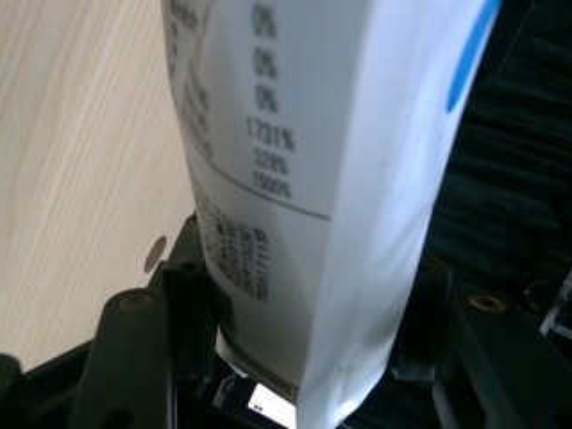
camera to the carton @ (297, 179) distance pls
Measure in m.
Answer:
0.051 meters
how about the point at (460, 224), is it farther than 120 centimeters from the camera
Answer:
yes
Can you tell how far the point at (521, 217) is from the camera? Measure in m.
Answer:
1.910 meters
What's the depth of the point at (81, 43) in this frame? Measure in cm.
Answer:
19.6 centimeters
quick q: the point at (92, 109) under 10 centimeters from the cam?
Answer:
no
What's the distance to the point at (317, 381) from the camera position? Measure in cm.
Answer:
7.4 centimeters
